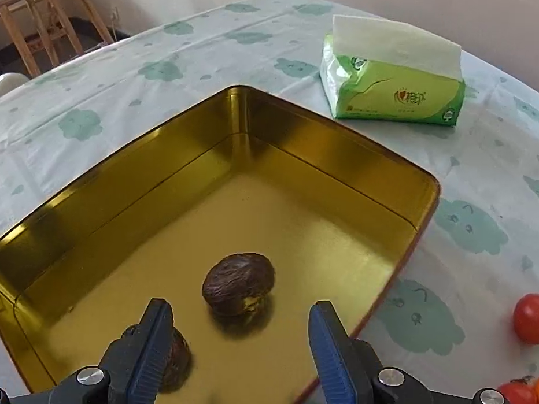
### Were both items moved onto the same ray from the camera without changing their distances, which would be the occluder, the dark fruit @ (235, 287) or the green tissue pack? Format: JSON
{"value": "the dark fruit"}

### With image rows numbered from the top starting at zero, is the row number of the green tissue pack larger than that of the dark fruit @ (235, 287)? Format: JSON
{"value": "no"}

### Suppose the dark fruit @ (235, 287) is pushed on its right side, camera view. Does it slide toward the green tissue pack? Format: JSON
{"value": "no"}

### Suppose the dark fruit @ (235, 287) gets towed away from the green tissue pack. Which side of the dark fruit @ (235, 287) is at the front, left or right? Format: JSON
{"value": "left"}

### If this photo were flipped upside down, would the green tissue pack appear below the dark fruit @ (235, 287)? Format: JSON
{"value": "yes"}

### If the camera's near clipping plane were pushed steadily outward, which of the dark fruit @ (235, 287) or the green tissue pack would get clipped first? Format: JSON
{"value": "the dark fruit"}

